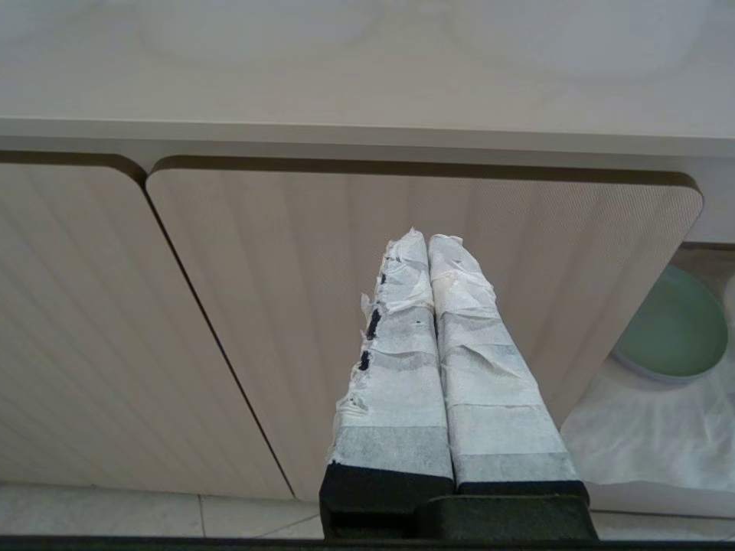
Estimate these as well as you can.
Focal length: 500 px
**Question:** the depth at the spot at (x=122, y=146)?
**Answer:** 34.5 cm.

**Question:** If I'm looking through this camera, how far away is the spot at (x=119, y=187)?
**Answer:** 36.1 cm.

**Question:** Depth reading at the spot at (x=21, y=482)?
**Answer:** 105.1 cm.

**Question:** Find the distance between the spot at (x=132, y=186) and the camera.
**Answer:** 35.9 cm.

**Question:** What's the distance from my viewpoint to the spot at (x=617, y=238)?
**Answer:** 36.3 cm.

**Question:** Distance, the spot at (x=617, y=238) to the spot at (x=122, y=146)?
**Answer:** 35.9 cm.

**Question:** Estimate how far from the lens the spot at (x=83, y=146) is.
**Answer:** 34.8 cm.

